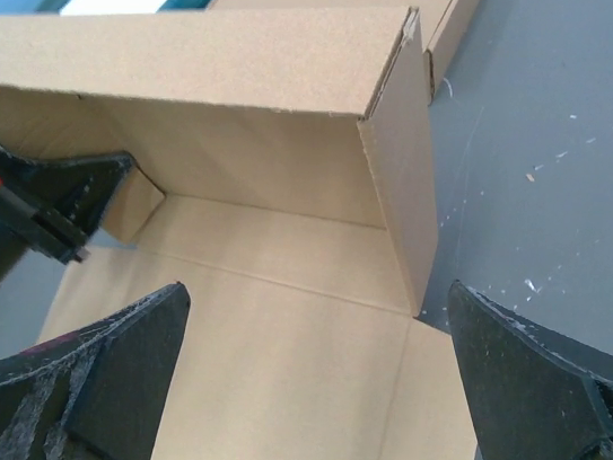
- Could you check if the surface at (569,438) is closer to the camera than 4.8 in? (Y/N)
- Y
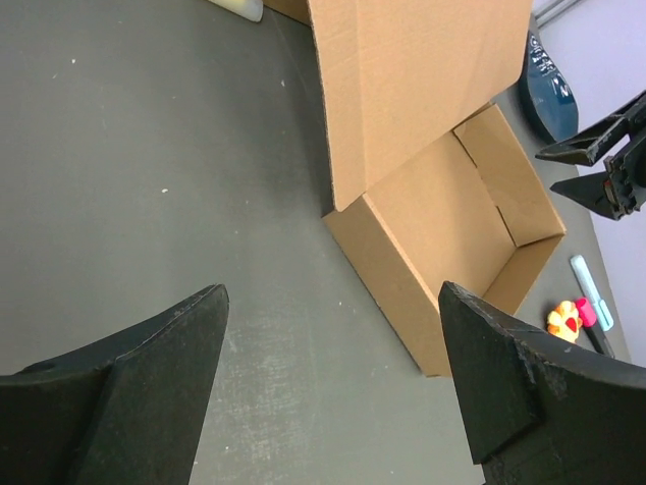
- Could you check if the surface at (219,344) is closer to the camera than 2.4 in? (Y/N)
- N
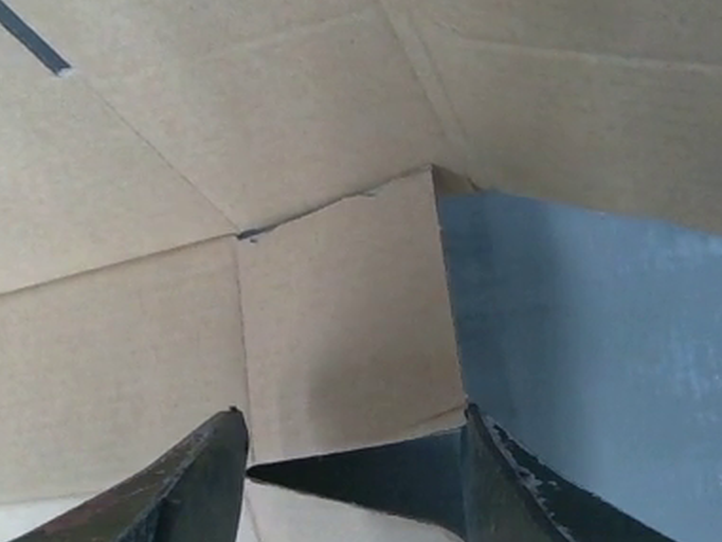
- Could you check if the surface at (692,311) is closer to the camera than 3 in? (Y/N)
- N
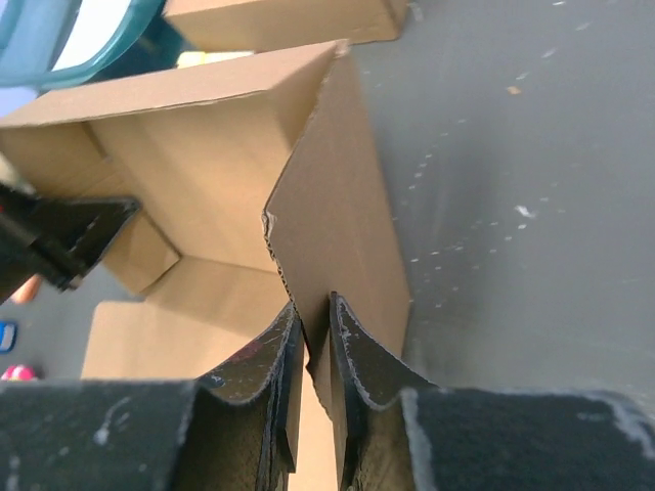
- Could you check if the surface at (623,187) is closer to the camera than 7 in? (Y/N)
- N
